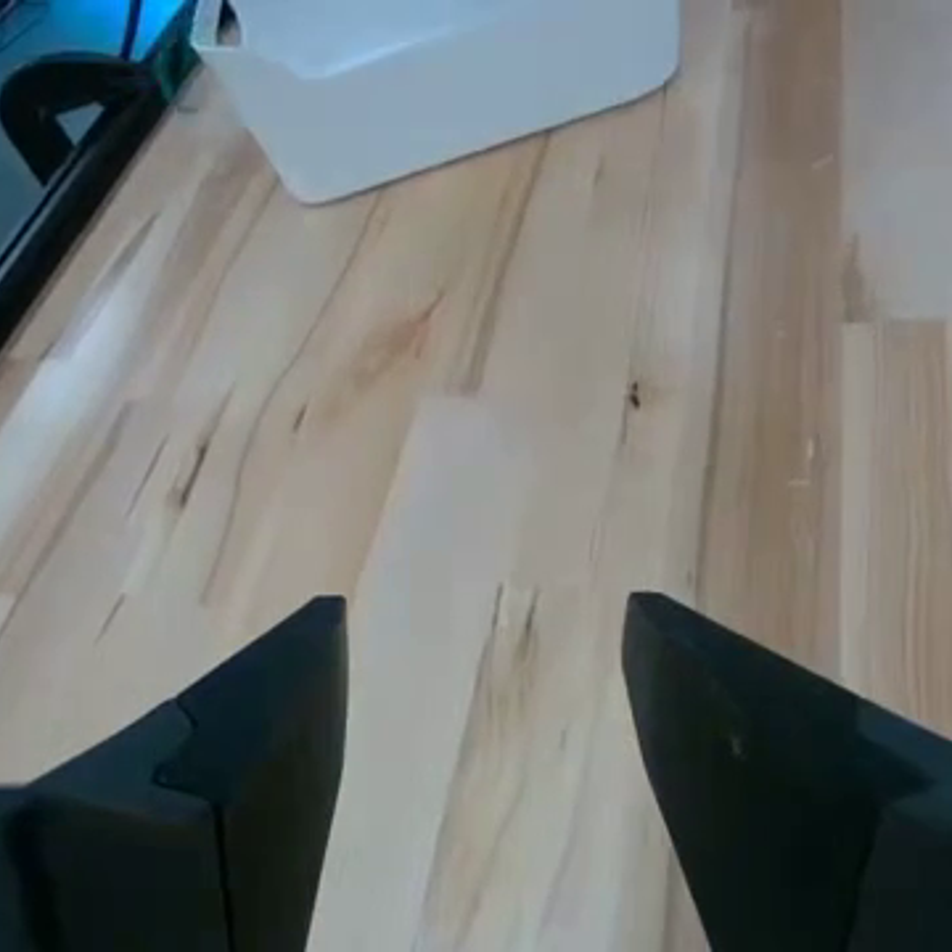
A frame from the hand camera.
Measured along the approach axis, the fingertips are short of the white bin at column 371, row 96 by 283 mm.
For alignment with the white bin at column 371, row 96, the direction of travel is left.
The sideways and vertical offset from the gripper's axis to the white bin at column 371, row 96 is 29 mm left and 85 mm up.
